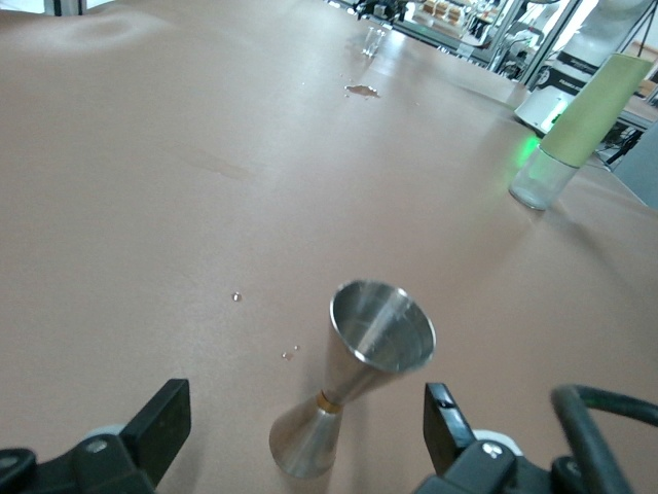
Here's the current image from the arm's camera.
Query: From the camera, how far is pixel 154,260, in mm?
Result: Estimated at 305 mm.
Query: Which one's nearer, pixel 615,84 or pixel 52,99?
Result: pixel 52,99
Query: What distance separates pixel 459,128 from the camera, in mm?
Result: Roughly 861 mm.
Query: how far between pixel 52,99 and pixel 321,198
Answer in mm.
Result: My estimate is 305 mm.
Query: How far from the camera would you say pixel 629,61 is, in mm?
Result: About 525 mm.
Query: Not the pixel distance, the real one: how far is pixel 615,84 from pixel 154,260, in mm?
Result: I get 617 mm.
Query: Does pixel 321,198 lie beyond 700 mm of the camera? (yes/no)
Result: no
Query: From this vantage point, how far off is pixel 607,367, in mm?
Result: About 400 mm.
